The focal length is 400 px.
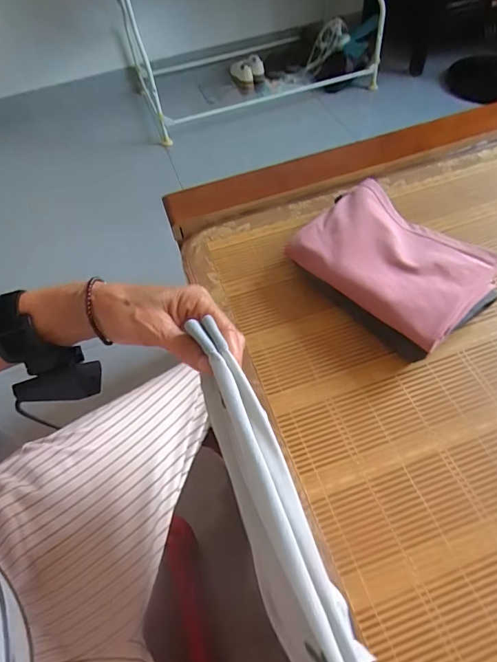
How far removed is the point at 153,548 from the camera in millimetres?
418

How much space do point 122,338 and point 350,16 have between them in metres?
2.402

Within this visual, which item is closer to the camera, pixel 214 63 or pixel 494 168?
pixel 494 168

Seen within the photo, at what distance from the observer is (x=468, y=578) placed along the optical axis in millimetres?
407

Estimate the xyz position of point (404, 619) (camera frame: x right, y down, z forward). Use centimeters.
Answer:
(15.4, 28.4, 39.4)

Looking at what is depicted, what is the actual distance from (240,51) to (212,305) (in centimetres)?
218.3

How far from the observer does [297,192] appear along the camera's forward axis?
0.745m

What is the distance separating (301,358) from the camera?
56.3 centimetres

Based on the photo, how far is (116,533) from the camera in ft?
1.336

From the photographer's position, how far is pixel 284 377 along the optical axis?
1.801 feet

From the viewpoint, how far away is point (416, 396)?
0.523 metres

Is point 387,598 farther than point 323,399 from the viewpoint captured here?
No

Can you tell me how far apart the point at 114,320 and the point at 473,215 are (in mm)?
662

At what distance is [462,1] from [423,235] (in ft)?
5.989

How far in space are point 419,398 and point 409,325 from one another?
0.099m

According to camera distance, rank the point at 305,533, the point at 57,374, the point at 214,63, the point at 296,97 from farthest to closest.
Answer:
the point at 214,63 → the point at 296,97 → the point at 57,374 → the point at 305,533

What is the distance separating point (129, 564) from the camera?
0.396 meters

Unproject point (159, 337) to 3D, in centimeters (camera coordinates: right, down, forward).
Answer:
(-6.4, 0.4, 28.9)

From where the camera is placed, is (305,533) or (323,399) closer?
(305,533)

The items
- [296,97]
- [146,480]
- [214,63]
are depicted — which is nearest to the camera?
[146,480]

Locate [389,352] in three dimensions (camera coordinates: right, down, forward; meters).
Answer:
(0.199, 0.030, 0.560)

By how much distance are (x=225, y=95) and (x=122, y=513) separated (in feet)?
6.902

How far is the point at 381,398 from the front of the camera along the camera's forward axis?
0.523 m
